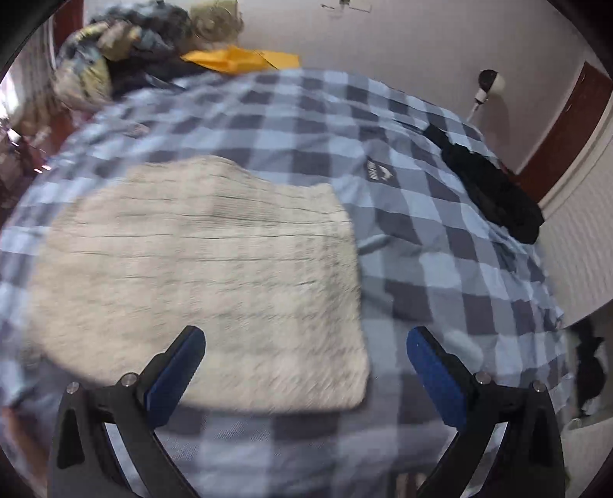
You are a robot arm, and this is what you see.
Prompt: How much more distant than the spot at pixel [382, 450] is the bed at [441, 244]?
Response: 18.3 centimeters

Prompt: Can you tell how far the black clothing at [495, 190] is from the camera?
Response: 47.5 centimeters

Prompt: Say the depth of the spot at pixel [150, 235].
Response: 26.6 centimeters

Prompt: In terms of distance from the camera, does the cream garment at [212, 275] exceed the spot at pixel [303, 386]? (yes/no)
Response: yes

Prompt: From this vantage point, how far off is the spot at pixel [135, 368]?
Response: 17.7 centimeters

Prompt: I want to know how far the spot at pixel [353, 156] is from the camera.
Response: 46.5 centimeters

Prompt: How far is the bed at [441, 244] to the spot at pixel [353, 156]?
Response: 24.9 centimeters

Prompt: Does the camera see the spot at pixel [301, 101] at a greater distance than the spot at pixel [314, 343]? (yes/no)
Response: yes

